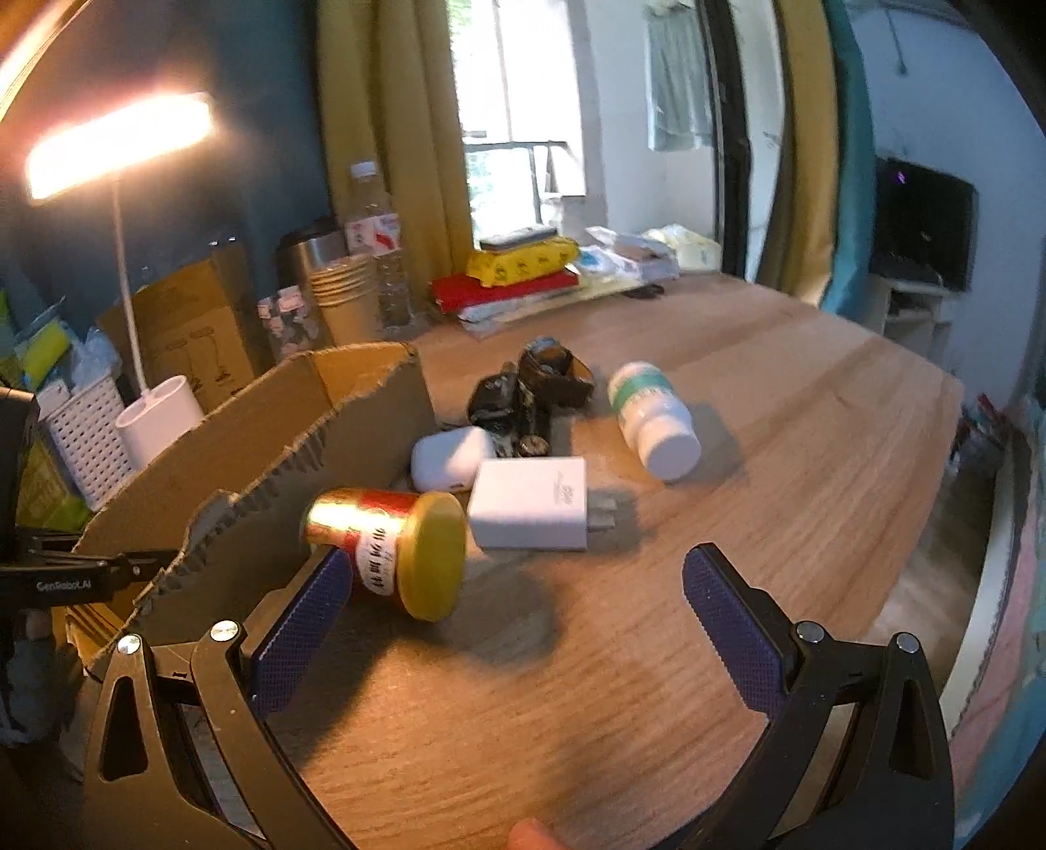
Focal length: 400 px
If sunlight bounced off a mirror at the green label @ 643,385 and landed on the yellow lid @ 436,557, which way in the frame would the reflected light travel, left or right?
Left

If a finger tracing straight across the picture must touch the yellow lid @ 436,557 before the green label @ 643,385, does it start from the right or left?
Left

